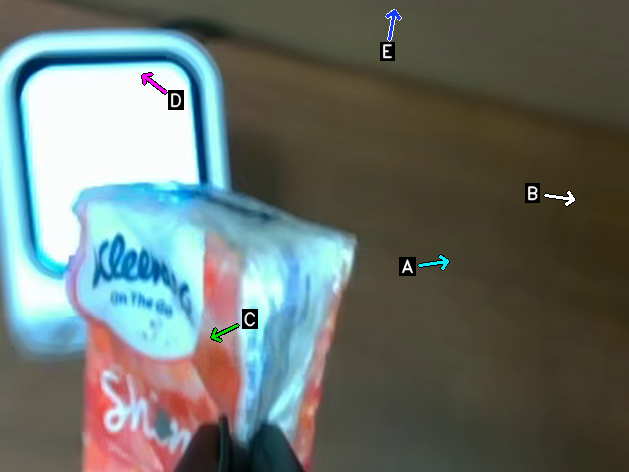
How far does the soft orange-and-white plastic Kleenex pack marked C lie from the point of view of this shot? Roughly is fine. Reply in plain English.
Depth: 9 centimeters.

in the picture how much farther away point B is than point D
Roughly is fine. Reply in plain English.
By about 17 centimeters.

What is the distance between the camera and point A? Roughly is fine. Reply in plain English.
35 centimeters, roughly.

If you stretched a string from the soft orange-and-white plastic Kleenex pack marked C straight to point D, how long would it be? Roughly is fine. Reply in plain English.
~16 centimeters

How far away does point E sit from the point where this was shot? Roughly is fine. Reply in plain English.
31 centimeters from the camera.

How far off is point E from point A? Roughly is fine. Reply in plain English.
14 centimeters

